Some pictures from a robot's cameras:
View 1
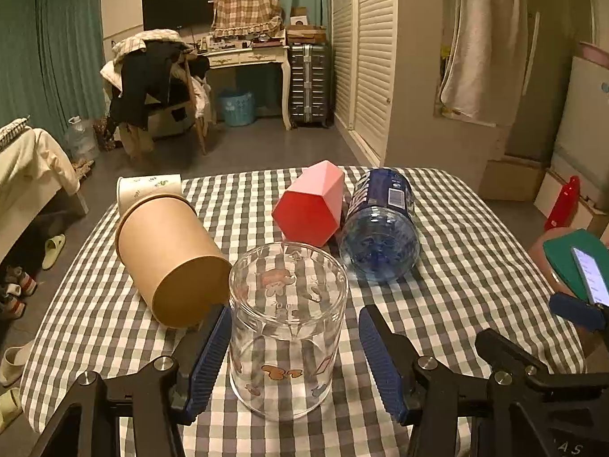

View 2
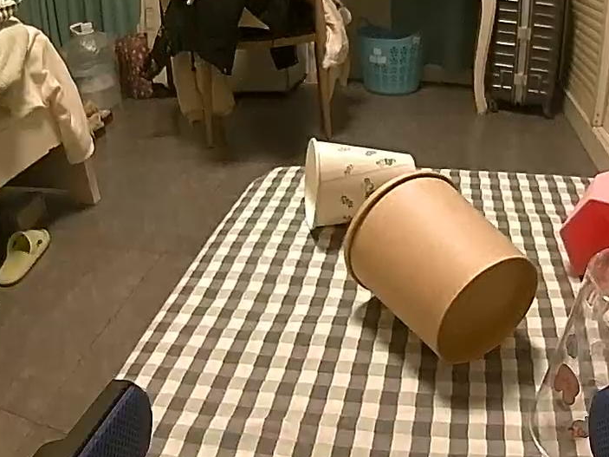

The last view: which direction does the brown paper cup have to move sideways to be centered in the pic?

left

